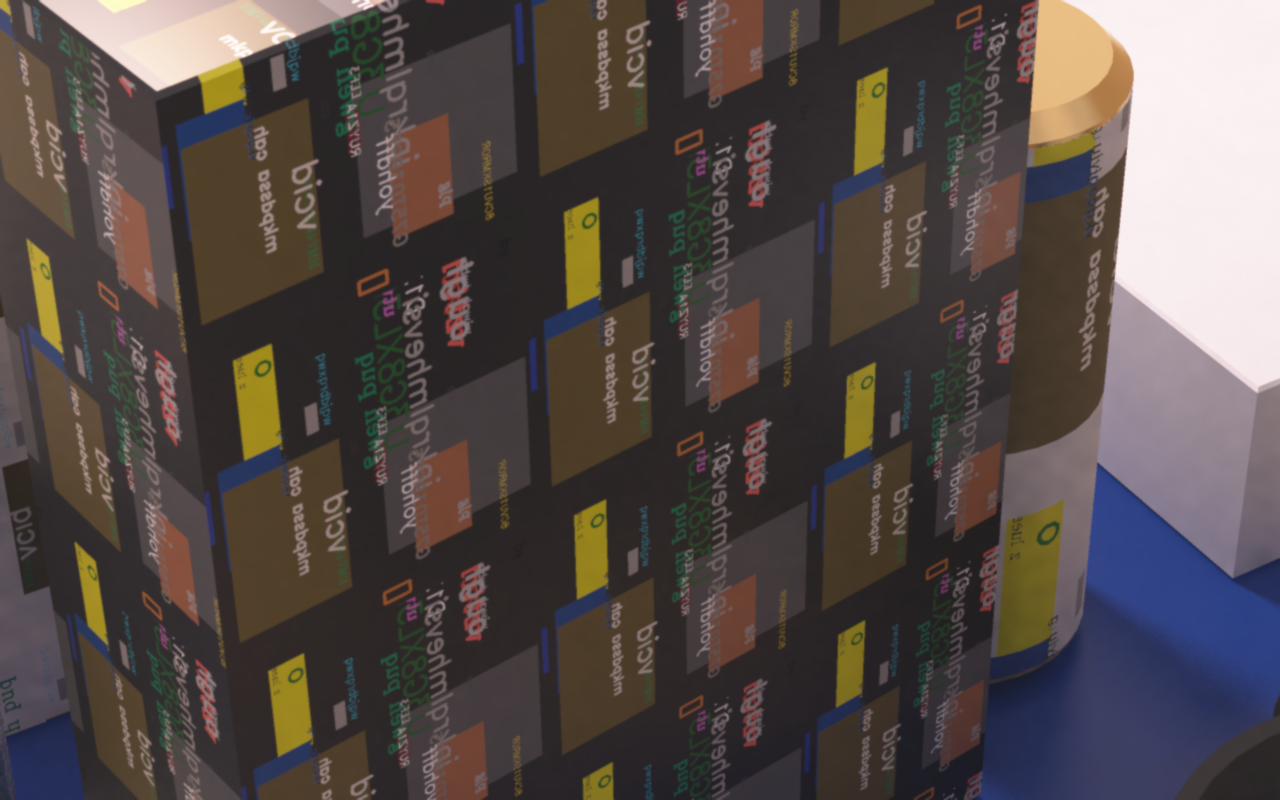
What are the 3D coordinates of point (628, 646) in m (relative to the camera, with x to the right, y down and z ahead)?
(-0.002, 0.040, 0.506)

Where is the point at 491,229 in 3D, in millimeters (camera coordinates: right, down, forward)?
(-21, -24, 440)

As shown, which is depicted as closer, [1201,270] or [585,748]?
[585,748]

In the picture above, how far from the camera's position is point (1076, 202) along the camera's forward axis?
1.821ft

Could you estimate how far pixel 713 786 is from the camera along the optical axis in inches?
21.29

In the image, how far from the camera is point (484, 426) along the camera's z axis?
45.9 cm

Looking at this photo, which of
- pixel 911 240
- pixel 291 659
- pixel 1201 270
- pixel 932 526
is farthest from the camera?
pixel 1201 270

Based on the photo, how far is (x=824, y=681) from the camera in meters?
0.55

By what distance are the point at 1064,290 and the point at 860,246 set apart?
0.08 metres

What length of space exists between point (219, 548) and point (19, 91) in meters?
0.07

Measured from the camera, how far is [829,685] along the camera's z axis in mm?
549

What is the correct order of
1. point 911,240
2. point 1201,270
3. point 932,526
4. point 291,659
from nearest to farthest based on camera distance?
point 291,659 < point 911,240 < point 932,526 < point 1201,270

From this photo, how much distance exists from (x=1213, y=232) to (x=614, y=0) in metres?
0.26

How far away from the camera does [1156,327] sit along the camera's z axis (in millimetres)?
643

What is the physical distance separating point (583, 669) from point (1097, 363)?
13.7 cm

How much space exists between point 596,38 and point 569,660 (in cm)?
11.1

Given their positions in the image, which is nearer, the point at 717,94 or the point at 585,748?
the point at 717,94

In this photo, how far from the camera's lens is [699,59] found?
451mm

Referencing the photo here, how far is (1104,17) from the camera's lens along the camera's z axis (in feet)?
2.41

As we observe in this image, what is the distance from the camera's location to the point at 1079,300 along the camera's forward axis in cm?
57.0

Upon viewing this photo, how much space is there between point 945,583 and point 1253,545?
4.53 inches

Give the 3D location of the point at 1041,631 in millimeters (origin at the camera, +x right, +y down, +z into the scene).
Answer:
(79, 46, 617)
